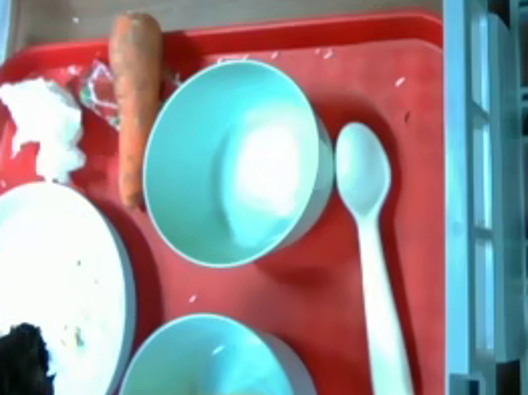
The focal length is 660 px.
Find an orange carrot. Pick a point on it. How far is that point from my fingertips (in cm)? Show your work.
Where the fingertips would meet: at (351, 369), depth ≈ 9.5 cm
Orange carrot: at (138, 31), depth ≈ 42.7 cm
Ahead = object depth − fingertip depth = 42.7 − 9.5 = 33.2 cm
Right of the fingertips ≈ -14.0 cm
Down from the fingertips ≈ -9.9 cm
Distance = √(ahead² + right² + down²) = √(33.2² + (-14.0)² + (-9.9)²) = 37.4 cm
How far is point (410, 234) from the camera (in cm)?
36.3
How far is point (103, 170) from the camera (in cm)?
46.9
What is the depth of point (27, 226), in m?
0.481
